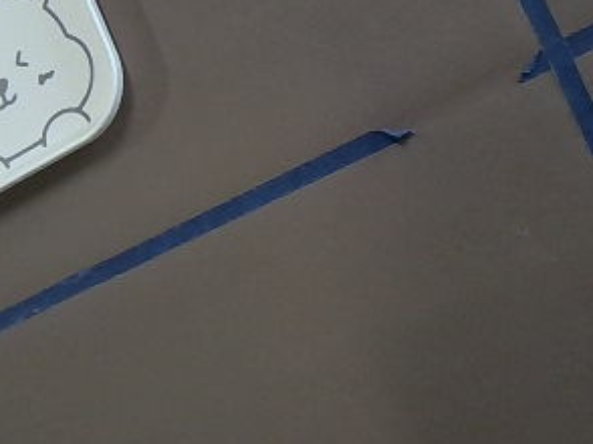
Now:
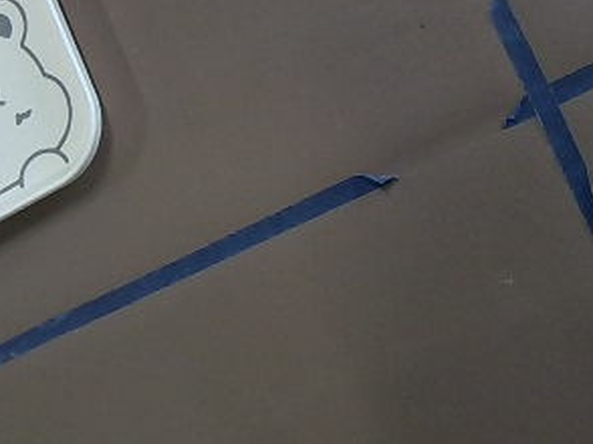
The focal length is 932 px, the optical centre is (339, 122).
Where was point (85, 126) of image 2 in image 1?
[107, 85]
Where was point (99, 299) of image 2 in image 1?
[120, 255]
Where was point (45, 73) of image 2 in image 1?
[67, 34]
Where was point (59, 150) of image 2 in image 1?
[81, 109]
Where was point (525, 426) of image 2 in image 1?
[540, 375]
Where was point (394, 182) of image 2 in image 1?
[410, 136]
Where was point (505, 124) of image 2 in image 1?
[520, 78]
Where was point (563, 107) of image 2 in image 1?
[578, 61]
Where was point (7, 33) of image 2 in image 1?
out of view
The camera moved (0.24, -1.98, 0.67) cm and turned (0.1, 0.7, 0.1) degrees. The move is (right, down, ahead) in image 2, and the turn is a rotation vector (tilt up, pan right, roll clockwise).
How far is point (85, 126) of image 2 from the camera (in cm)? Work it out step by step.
Match in image 1: (107, 85)
Lens distortion: small
With the camera's turn undone = (107, 85) rotated by (-0.1, -0.7, -0.1) degrees = (95, 87)
Shift in y = 87 - 126 = -39 px
Pixels from centre = 87 - 122 = -35 px
Depth = (focal length * move down - pixels from centre * move ahead) / shift = (932 * (-1.98) - (-35) * 0.67) / (-39) = (-1845.36 - (-23.45)) / (-39) = -1821.91 / (-39) = 46.7 cm
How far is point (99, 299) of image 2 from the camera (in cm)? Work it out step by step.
Match in image 1: (120, 255)
Lens distortion: small
With the camera's turn undone = (120, 255) rotated by (-0.1, -0.7, -0.1) degrees = (108, 257)
Shift in y = 257 - 299 = -42 px
Pixels from centre = 257 - 122 = 135 px
Depth = (focal length * move down - pixels from centre * move ahead) / shift = (932 * (-1.98) - 135 * 0.67) / (-42) = (-1845.36 - 90.45) / (-42) = -1935.81 / (-42) = 46.1 cm
